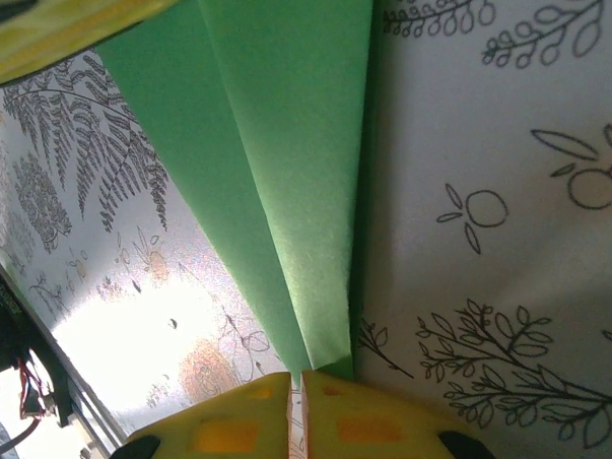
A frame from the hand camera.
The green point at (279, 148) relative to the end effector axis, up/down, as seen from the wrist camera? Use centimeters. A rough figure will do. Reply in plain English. Go 6 cm up.
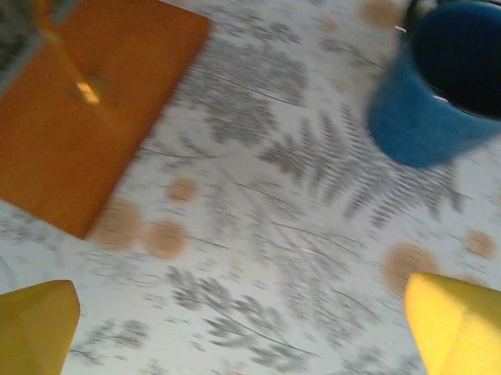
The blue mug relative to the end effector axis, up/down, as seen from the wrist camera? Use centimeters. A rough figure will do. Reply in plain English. Go 3 cm up.
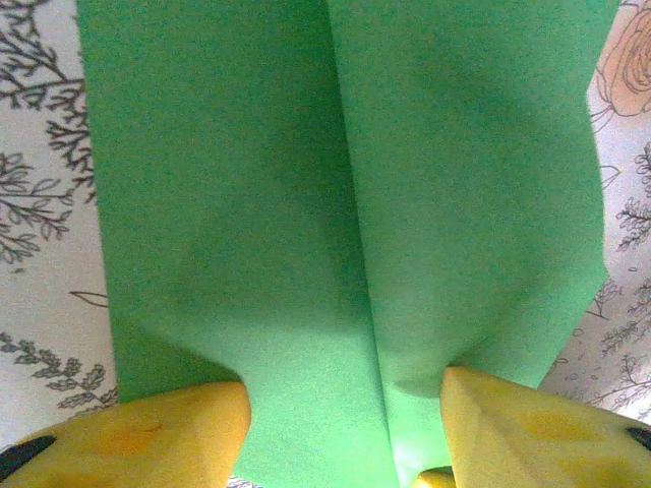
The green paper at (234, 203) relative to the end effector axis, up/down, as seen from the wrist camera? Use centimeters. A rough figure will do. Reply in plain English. Go 5 cm up.
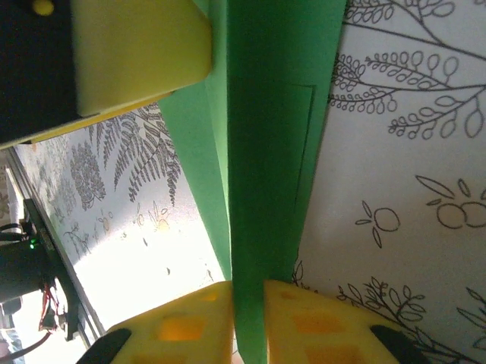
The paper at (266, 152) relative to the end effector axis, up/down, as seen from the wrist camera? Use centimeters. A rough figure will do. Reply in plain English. Go 4 cm up.
